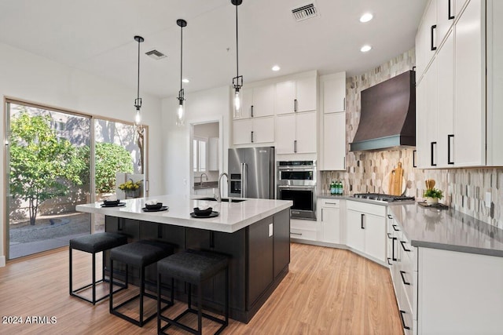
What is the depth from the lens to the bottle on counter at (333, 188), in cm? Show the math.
Edge pixels: (333, 179), (333, 195)
Real span across the line of sight ≈ 27.1 cm
Span in the image = 195 - 179 = 16 px
Focal length ≈ 240 px
Distance from the camera = focal length * real span / span in the image = 240 * 27.1 / 16 = 406.5 cm
